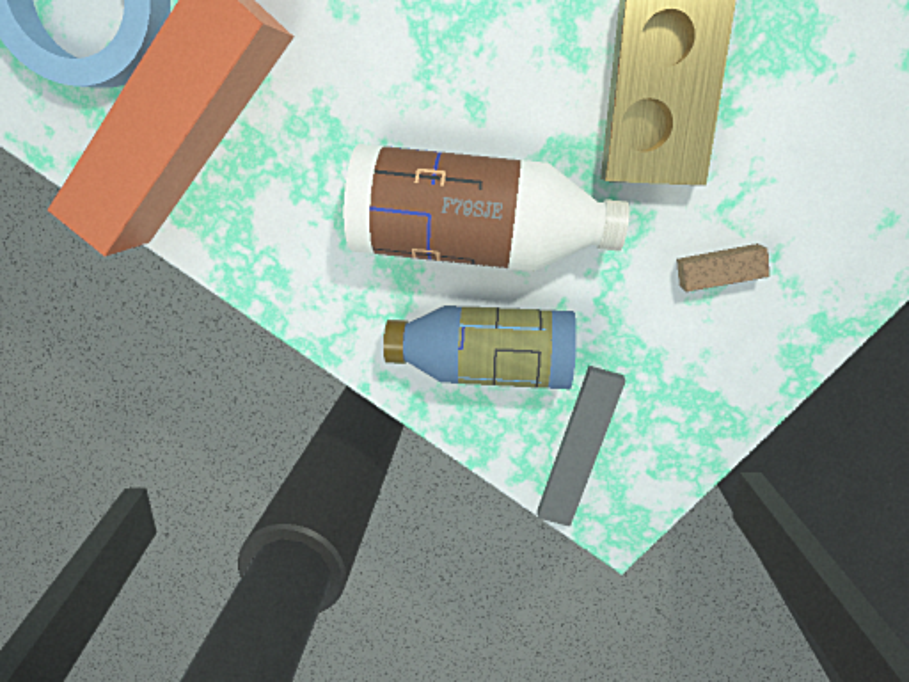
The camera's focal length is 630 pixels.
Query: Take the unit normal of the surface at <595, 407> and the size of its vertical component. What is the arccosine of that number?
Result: 0 deg
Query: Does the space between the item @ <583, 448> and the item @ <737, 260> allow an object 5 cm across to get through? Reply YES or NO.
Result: YES
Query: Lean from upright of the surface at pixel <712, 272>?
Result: 90 deg
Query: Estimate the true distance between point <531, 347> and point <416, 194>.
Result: 12 cm
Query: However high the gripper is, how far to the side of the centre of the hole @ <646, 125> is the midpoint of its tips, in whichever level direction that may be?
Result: 11 cm
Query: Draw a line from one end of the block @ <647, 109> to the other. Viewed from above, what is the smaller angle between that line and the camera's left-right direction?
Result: 88 deg
